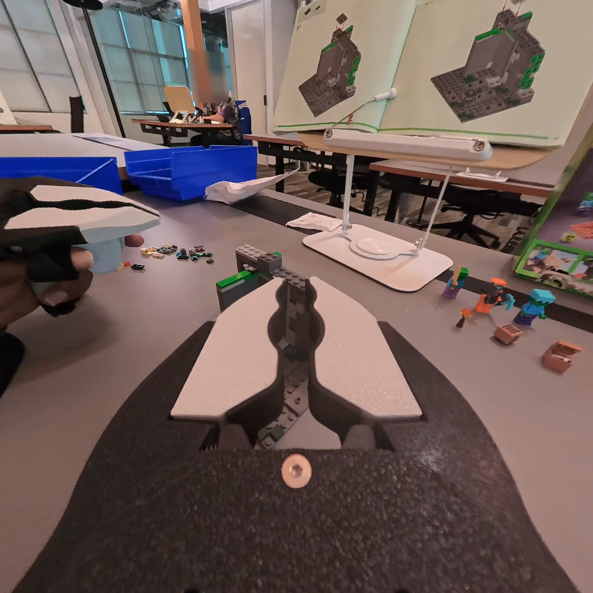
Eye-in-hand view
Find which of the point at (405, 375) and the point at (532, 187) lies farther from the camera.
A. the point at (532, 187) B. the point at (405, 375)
A. the point at (532, 187)

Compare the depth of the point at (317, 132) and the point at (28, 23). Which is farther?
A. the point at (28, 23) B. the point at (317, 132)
A. the point at (28, 23)

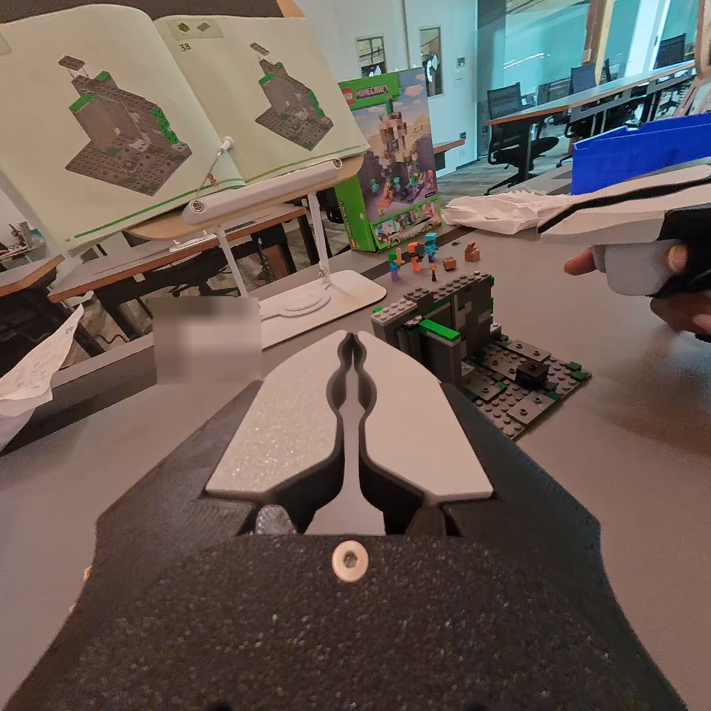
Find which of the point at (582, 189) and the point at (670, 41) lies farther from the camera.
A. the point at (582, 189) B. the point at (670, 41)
B. the point at (670, 41)

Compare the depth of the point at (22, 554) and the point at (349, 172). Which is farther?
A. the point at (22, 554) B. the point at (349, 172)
B. the point at (349, 172)

